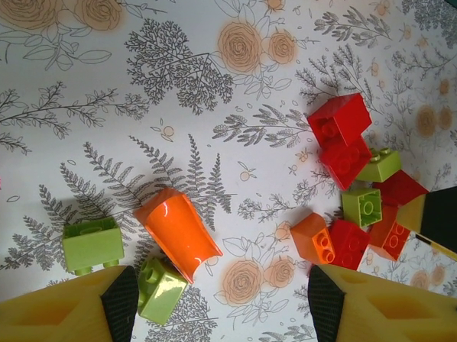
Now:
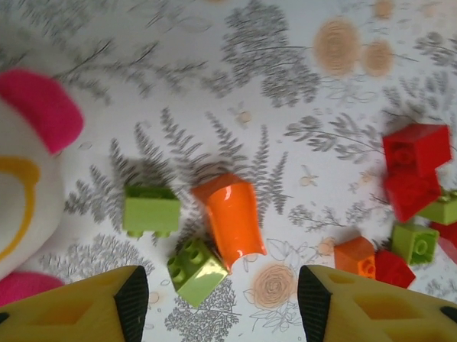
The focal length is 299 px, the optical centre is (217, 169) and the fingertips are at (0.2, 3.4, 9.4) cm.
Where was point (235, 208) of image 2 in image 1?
[178, 220]
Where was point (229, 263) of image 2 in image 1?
[189, 273]
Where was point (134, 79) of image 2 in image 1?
[46, 123]
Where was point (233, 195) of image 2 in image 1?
[171, 209]
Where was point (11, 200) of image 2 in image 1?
out of view
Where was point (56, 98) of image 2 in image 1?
out of view
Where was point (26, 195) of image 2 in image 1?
out of view
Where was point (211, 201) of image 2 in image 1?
[150, 220]
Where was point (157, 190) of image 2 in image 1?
[98, 222]
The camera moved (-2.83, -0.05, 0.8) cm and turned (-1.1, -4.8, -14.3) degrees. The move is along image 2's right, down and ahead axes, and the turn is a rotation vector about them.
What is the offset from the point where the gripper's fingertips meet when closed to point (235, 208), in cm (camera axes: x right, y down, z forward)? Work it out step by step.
Same point in image 1: (178, 220)
Lens distortion: small
Without the rotation = (178, 220) rotated by (1.1, 4.8, 14.3) degrees = (193, 206)
Disparity in x = 193 − 235 = -42 px
Pixels from centre = 193 − 217 = -24 px
Depth = (focal length × move right − pixels from centre × move ahead) ÷ disparity = (299 × (-2.83) − (-24) × 0.8) ÷ (-42) = (-846.17 − (-19.2)) ÷ (-42) = -826.97 ÷ (-42) = 19.7 cm
Right of the camera = (x − centre x) × depth ÷ focal length = (235 − 217) × 19.7 ÷ 299 = 1.2 cm
Down from the camera = (y − centre y) × depth ÷ focal length = (208 − 169) × 19.7 ÷ 299 = 2.6 cm
Offset = (right, down, depth) − fingertips = (1.2, 2.6, 19.7) − (0.2, 3.4, 9.4) = (1.0, -0.8, 10.3) cm
Would closing now pinch that exact spot? no
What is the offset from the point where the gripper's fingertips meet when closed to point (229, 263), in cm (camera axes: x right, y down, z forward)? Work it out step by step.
Same point in image 1: (189, 273)
Lens distortion: small
Without the rotation = (189, 273) rotated by (1.1, 4.8, 14.3) degrees = (190, 259)
Disparity in x = 190 − 229 = -39 px
Pixels from centre = 190 − 217 = -27 px
Depth = (focal length × move right − pixels from centre × move ahead) ÷ disparity = (299 × (-2.83) − (-27) × 0.8) ÷ (-39) = (-846.17 − (-21.6)) ÷ (-39) = -824.57 ÷ (-39) = 21.1 cm
Right of the camera = (x − centre x) × depth ÷ focal length = (229 − 217) × 21.1 ÷ 299 = 0.8 cm
Down from the camera = (y − centre y) × depth ÷ focal length = (263 − 169) × 21.1 ÷ 299 = 6.6 cm
Offset = (right, down, depth) − fingertips = (0.8, 6.6, 21.1) − (0.2, 3.4, 9.4) = (0.6, 3.2, 11.7) cm
Would closing now pinch that exact spot? no
